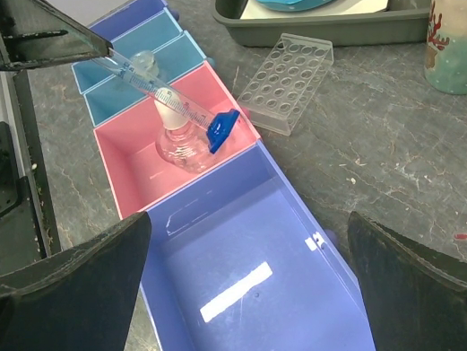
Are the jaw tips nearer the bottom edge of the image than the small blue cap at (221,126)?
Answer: Yes.
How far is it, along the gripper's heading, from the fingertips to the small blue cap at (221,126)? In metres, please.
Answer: Roughly 0.18 metres.
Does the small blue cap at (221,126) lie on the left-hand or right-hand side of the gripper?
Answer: Easy: left.
